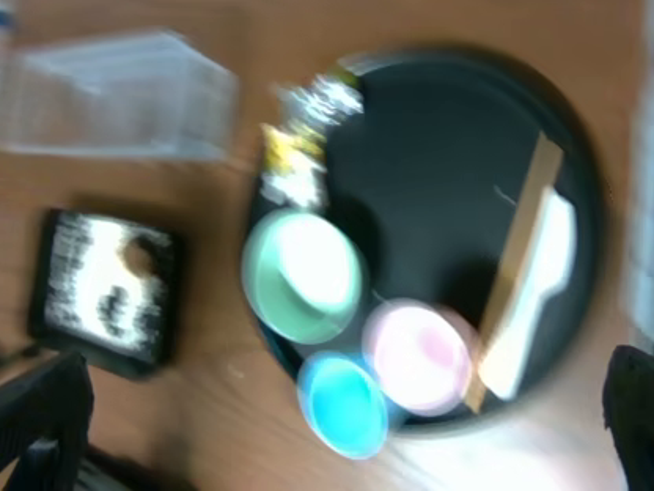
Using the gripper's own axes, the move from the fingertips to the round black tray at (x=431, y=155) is 78 millimetres to the right, 88 millimetres down and 396 millimetres forward.
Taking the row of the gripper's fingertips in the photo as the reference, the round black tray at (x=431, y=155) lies above it.
